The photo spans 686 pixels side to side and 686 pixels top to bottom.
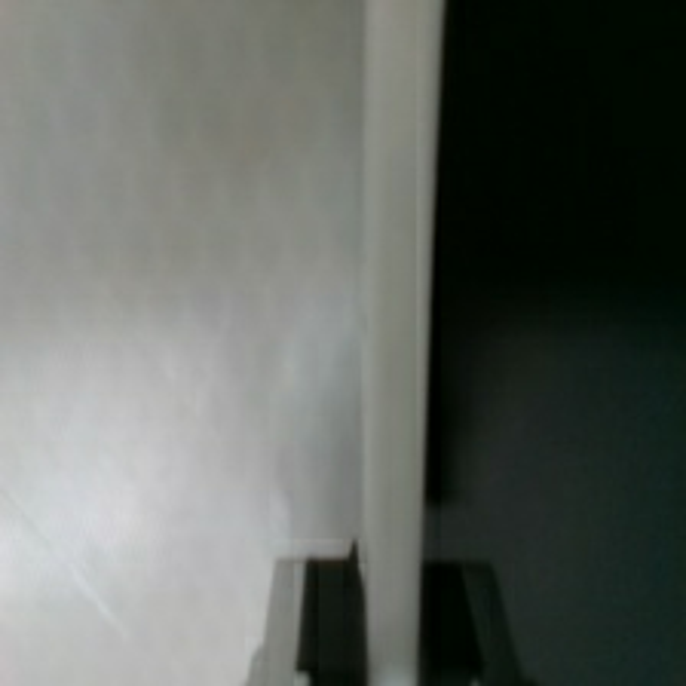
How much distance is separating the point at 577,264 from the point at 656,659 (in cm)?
5.4

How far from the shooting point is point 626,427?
0.09 metres

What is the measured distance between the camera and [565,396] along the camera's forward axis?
8.9 cm

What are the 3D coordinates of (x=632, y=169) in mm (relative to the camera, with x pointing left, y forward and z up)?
(-47, 80, 16)

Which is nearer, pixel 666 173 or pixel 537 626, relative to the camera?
pixel 666 173

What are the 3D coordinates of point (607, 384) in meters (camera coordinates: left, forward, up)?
(-0.047, 0.087, -0.005)

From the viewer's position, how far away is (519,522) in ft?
0.31

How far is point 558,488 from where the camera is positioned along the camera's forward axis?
93 mm

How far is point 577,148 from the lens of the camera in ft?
0.26

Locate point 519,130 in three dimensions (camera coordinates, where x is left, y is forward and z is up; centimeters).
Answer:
(-2.8, 8.0, 1.9)

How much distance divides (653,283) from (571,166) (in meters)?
0.02

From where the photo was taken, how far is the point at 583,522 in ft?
0.31

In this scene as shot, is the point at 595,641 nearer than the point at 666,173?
No

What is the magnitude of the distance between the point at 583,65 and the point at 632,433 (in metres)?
0.04

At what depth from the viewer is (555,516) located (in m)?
0.09

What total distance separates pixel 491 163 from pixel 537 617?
0.06 m

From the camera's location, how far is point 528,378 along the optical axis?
8.9 cm

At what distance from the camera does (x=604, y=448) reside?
0.296 ft

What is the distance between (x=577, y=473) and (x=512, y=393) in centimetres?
1.6
